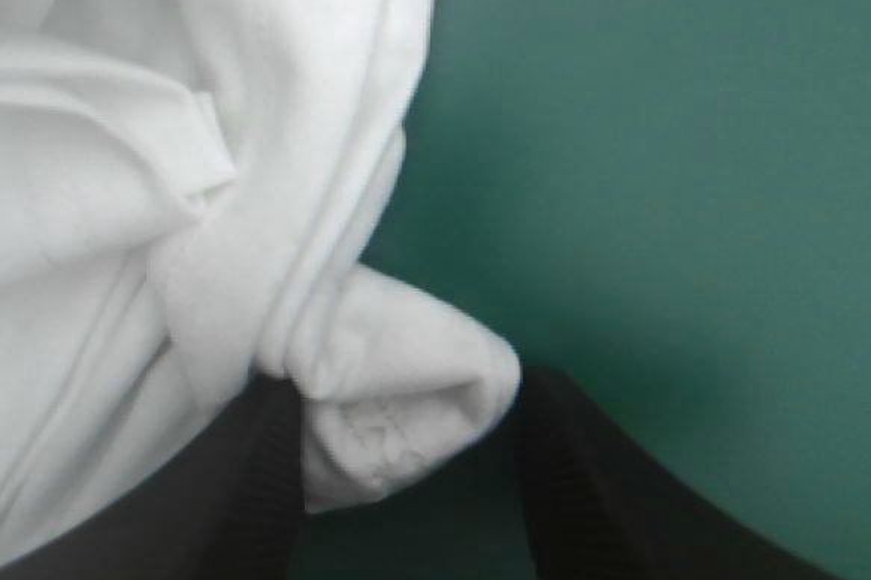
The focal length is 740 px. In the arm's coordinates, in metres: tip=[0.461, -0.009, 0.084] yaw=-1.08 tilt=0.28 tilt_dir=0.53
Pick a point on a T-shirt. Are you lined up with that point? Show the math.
T-shirt: at (407, 395)
Going straight down, the gripper lands at: (412, 418)
Offset right in the picture: about -0.002 m
Offset up in the picture: about 0.005 m
Picture right, in the arm's axes = (cos(yaw), sin(yaw)) = (cos(-1.08), sin(-1.08)) = (0.471, -0.882)
Picture up, in the arm's axes = (-sin(yaw), cos(yaw)) = (0.882, 0.471)
Move = offset right * picture right + offset up * picture up = -0.002 * (0.471, -0.882) + 0.005 * (0.882, 0.471) = (0.003, 0.004) m
Target = tip + move = (0.461, -0.009) + (0.003, 0.004) = (0.464, -0.005) m
Distance to move = sqrt(0.003^2 + 0.004^2) = 0.005 m
Lined up (within 0.02 m)? 0.005 < 0.02, so yes
